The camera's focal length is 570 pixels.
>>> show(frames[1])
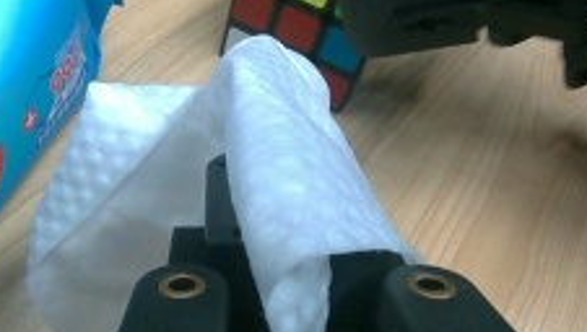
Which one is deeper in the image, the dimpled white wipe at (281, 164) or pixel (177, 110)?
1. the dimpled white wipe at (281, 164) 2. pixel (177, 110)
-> 2
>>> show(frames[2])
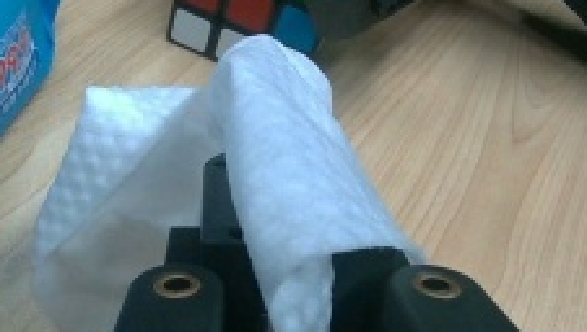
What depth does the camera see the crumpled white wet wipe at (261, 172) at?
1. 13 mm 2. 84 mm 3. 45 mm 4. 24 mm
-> 2
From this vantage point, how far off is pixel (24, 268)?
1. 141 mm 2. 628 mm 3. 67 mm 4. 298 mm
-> 1
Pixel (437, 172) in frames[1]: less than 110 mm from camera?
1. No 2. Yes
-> 1
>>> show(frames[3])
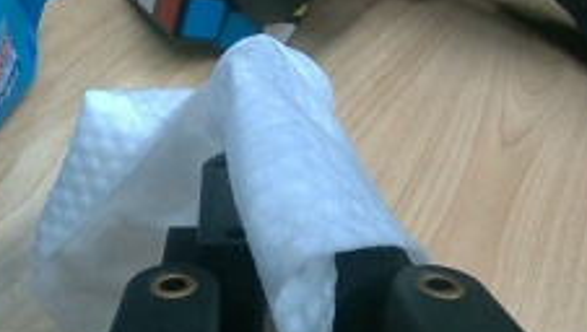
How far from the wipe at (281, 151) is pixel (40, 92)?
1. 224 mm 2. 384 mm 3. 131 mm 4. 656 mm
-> 3
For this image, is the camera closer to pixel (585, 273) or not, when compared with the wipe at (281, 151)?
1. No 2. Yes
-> 1
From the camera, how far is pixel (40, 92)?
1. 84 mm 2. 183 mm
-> 2
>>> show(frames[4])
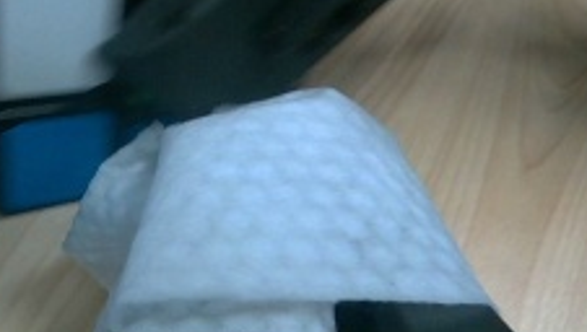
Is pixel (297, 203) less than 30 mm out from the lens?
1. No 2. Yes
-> 1
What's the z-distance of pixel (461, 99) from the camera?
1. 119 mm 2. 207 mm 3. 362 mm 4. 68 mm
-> 2
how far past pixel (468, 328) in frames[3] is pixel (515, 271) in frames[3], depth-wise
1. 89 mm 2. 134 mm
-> 2
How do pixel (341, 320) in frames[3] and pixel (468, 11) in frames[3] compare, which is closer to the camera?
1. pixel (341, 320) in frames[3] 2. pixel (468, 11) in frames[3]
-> 1
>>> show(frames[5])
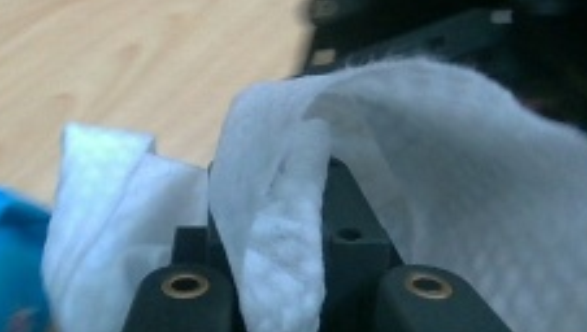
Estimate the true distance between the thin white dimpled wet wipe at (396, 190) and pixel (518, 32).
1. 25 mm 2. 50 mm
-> 2
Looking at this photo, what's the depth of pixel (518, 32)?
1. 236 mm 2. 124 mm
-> 2
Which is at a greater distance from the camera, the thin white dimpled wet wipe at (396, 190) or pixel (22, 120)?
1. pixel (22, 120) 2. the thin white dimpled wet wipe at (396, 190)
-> 1
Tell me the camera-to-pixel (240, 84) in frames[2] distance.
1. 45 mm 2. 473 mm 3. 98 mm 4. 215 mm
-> 3
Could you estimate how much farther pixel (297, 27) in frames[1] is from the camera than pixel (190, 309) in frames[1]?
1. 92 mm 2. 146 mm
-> 2
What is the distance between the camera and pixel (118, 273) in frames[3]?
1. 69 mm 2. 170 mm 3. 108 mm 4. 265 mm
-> 3
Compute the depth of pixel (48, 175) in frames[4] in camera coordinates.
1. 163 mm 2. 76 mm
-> 2
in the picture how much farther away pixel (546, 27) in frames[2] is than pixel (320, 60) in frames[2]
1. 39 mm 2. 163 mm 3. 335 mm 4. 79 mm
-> 4
